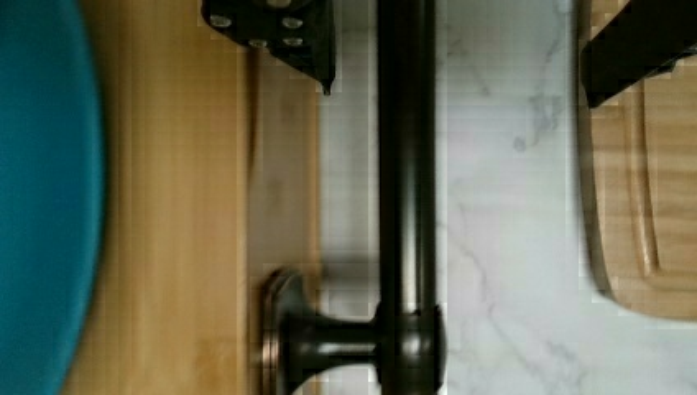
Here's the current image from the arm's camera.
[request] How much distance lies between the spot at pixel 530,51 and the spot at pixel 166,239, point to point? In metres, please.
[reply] 0.204 m.
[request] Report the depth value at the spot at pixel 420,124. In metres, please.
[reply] 0.181 m.
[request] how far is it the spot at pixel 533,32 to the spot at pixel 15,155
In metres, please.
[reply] 0.234 m.
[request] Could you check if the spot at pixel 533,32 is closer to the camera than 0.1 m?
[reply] No.
